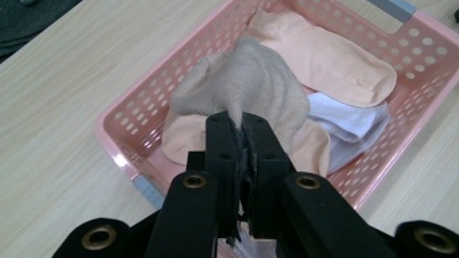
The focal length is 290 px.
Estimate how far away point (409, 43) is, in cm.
29.7
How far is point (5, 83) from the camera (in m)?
0.370
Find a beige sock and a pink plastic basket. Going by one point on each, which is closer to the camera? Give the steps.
Beige sock: at (334, 67), depth ≈ 34.6 cm
Pink plastic basket: at (429, 53), depth ≈ 29.0 cm
Comparison: 29.0 < 34.6
Answer: pink plastic basket
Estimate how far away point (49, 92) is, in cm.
36.3
